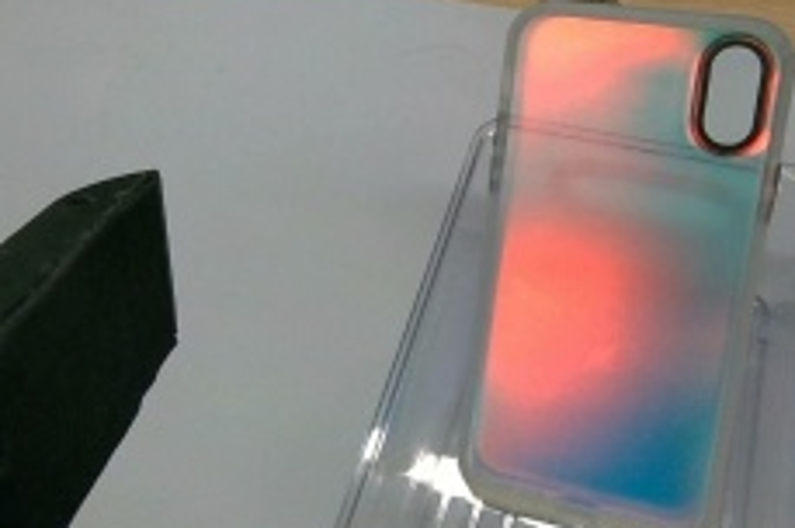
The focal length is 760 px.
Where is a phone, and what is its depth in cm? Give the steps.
Pixel: (637, 116)
Edges: (495, 259), (747, 290)
Apparent size = √((747 − 495)² + (290 − 259)²) = 254 px
Real size ≈ 6.7 cm
Distance = focal length × real size / apparent size = 760 × 6.7 / 254 = 20.0 cm
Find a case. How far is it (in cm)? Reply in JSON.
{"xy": [418, 526], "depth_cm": 22.9}
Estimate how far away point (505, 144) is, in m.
0.21
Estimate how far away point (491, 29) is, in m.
0.34
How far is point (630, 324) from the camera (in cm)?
20.5
